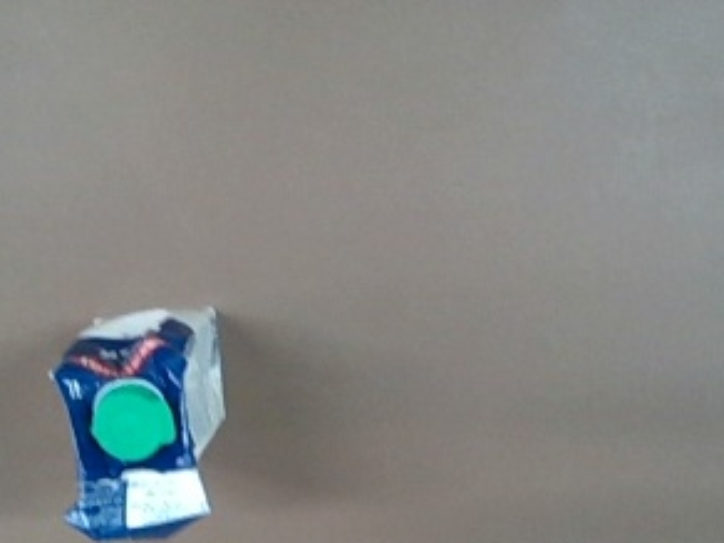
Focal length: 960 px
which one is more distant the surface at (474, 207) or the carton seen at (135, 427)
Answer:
the surface at (474, 207)
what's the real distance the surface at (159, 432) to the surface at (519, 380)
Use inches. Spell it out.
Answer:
eleven inches
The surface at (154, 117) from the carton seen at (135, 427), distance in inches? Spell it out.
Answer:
nine inches
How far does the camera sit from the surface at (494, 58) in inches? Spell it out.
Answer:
twenty-three inches
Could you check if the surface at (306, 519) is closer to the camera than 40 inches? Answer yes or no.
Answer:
yes
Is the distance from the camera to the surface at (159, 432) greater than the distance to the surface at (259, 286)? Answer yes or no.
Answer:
no
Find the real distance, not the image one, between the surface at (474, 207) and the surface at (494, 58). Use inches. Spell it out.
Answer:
three inches
